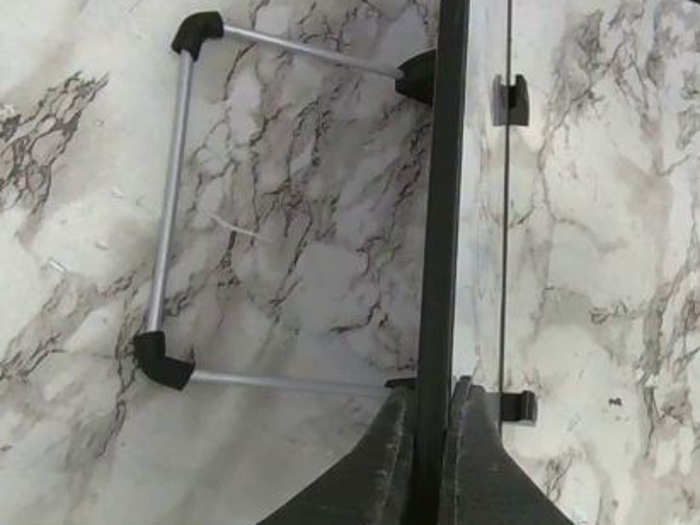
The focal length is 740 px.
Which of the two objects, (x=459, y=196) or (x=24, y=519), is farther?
(x=24, y=519)

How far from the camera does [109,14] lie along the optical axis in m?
0.32

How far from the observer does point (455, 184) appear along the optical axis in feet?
0.42

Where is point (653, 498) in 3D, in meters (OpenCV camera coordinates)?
(0.162, 0.127, 0.370)

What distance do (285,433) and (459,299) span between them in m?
0.19

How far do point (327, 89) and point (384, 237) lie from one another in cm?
7.4

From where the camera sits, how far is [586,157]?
417 mm

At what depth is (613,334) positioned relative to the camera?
0.39 meters

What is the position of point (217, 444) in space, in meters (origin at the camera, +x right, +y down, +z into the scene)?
(-0.049, 0.069, 0.287)

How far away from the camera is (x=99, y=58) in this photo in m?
0.31

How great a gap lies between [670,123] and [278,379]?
0.32m

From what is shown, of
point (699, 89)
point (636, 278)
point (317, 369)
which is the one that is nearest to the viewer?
point (317, 369)

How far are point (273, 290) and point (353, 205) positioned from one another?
0.187 ft

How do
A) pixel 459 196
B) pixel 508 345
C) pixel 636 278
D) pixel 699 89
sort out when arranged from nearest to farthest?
1. pixel 459 196
2. pixel 508 345
3. pixel 636 278
4. pixel 699 89

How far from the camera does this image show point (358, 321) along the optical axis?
1.071 feet

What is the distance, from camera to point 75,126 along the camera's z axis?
301 mm

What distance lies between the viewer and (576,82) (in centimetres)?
43.1

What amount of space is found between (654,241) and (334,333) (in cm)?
22.0

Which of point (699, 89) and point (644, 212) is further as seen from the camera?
point (699, 89)

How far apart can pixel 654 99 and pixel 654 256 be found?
110mm

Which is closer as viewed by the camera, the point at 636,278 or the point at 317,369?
the point at 317,369

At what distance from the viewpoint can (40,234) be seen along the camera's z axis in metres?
0.28

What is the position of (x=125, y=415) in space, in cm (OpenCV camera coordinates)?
(-7.9, 5.5, 27.8)
